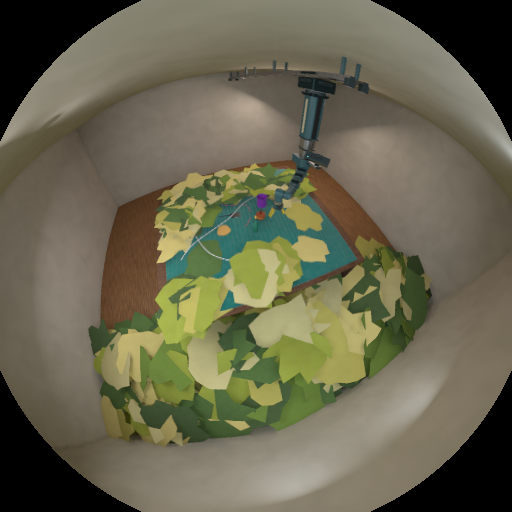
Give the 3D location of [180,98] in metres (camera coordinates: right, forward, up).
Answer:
(-1.548, 2.132, 3.229)

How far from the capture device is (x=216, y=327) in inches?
71.74

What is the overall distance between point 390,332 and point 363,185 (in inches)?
123.32

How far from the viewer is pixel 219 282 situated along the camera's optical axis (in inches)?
61.63

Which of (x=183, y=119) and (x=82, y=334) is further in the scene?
(x=183, y=119)

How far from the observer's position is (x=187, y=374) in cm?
143.0

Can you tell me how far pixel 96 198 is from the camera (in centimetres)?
248.9

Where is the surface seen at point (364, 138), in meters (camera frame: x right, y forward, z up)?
(2.340, 2.484, 2.534)

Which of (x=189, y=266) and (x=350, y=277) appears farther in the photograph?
(x=350, y=277)

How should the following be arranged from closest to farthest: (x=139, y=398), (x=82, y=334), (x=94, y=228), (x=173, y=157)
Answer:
(x=139, y=398)
(x=82, y=334)
(x=94, y=228)
(x=173, y=157)

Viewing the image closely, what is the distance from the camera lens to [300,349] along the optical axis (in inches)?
63.34

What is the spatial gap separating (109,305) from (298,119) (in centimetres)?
599.6

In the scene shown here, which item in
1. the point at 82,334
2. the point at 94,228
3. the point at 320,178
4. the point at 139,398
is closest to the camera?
the point at 139,398

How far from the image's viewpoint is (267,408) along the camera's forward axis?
4.202ft

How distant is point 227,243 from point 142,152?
10.998 feet

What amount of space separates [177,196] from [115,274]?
199.4cm

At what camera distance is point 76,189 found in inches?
69.34

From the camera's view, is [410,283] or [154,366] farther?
[410,283]

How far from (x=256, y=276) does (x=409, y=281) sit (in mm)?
2571

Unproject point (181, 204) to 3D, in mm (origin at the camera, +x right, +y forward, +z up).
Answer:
(-1053, 2155, 728)

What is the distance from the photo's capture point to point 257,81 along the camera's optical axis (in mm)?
2276

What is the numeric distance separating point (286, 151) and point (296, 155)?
11.418 feet

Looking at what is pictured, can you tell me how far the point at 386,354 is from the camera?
149.9cm
